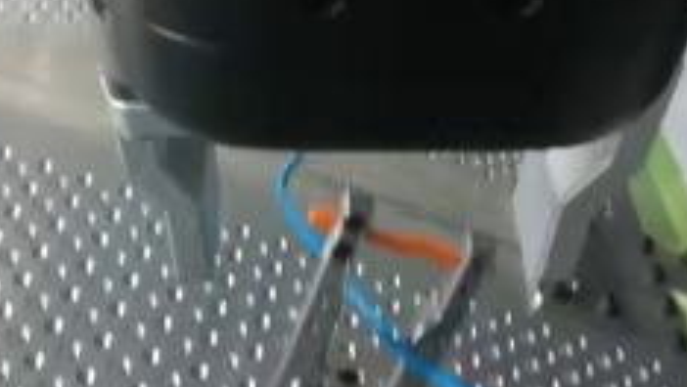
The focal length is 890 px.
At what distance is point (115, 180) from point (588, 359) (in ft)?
0.818

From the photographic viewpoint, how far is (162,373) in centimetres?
34.4

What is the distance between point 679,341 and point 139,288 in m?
0.288

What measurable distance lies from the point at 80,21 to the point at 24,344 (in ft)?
0.913

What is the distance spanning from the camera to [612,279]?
1.680 feet

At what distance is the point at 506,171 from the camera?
580 millimetres

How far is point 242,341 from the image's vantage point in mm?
372

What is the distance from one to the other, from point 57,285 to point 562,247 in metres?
0.252

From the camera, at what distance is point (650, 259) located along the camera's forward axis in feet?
1.796

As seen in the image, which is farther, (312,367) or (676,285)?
(676,285)

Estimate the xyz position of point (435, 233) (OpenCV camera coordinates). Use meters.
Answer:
(0.051, 0.022, 0.493)

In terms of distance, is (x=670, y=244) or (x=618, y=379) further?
(x=670, y=244)

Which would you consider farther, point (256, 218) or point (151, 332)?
point (256, 218)

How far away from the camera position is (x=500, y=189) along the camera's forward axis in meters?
0.558

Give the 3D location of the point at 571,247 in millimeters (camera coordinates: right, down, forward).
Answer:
(43, 10, 169)

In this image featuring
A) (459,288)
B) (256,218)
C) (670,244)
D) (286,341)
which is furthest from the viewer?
(670,244)

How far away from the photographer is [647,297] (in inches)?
20.10

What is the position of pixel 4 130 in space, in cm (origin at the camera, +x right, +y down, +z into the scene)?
(-16.8, -3.1, 43.7)

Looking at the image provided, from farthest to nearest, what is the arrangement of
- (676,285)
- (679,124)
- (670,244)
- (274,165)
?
(679,124)
(670,244)
(676,285)
(274,165)

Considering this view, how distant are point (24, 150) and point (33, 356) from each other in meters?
0.135

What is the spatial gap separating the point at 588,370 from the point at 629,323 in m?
0.057

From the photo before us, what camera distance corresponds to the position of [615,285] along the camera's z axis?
0.507 metres

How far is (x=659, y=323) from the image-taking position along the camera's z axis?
1.614 ft
